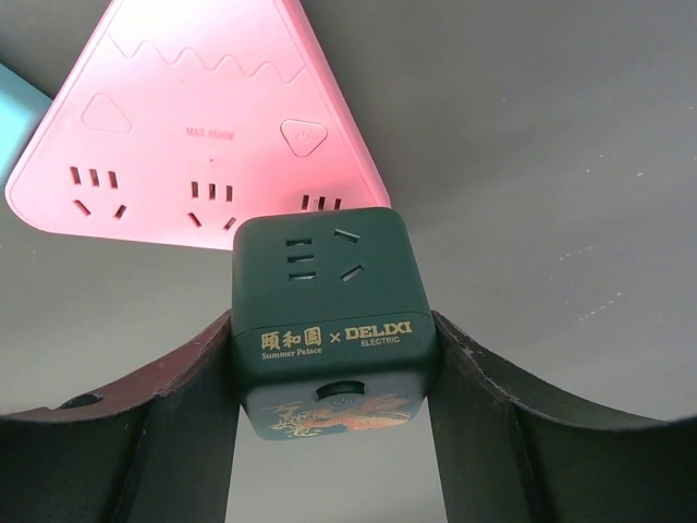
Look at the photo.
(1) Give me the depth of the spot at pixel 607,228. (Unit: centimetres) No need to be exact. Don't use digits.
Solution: Twenty-three centimetres.
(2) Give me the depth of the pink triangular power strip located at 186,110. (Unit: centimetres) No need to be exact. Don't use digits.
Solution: Fourteen centimetres.
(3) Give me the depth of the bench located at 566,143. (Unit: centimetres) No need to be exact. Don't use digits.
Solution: Twenty centimetres.
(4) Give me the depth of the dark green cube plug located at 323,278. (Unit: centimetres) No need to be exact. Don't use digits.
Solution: Thirteen centimetres.
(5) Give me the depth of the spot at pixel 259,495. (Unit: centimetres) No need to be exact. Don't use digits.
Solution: Thirty-three centimetres.
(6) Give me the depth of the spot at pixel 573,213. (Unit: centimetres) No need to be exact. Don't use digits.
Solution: Twenty-two centimetres.
